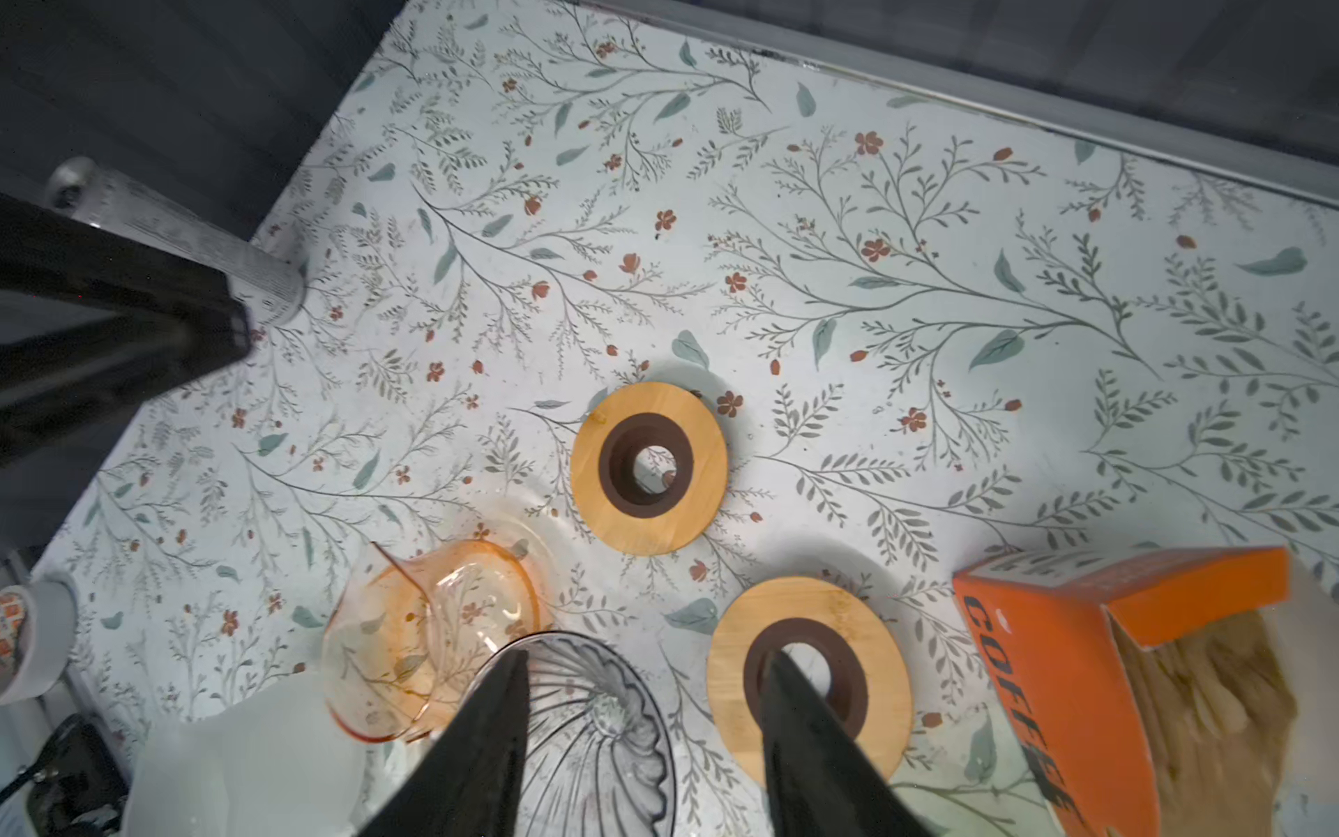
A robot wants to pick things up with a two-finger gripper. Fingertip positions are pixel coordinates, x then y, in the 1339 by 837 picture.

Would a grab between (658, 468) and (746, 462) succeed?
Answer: Yes

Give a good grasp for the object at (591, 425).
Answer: [[655, 467], [694, 382]]

